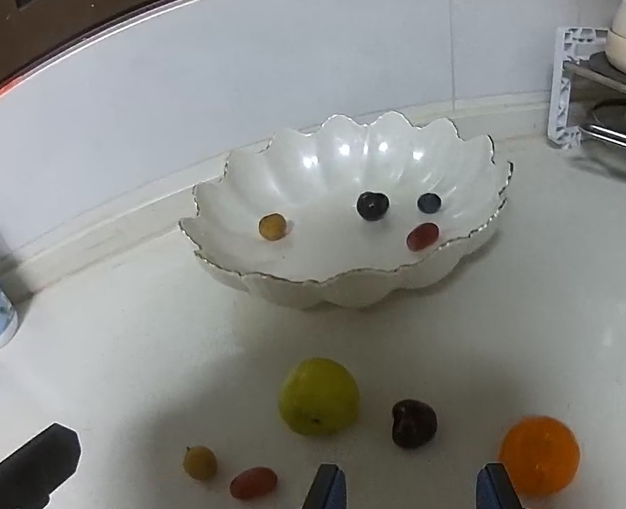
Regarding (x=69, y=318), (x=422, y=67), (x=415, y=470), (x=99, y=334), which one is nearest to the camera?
(x=415, y=470)

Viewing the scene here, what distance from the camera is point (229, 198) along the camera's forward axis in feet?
1.460

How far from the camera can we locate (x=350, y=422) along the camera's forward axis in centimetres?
24.4

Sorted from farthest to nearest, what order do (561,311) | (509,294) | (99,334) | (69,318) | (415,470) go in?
(69,318)
(99,334)
(509,294)
(561,311)
(415,470)

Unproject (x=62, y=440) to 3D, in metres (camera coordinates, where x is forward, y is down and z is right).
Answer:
(0.121, 0.054, -0.086)

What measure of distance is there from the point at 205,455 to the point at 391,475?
0.116m

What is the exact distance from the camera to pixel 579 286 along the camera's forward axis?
311 millimetres

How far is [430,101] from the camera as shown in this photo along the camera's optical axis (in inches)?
20.14

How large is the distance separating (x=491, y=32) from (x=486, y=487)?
1.736 ft

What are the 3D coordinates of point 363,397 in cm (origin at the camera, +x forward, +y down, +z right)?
(27.6, 9.2, 3.2)

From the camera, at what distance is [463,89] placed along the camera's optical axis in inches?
20.04

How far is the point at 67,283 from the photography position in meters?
0.505

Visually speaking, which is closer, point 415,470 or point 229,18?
point 415,470

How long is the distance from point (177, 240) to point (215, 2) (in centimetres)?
26.6

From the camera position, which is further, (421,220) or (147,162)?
(147,162)

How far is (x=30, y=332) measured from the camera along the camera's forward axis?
0.448m

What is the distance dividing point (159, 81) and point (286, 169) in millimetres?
178

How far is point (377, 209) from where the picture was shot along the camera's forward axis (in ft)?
1.339

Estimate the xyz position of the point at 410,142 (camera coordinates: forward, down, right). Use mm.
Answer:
(458, -122, 98)

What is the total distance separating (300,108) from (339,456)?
1.248 feet

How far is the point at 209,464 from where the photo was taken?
24.8 centimetres

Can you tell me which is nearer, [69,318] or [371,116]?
[69,318]

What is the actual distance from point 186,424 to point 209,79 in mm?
347
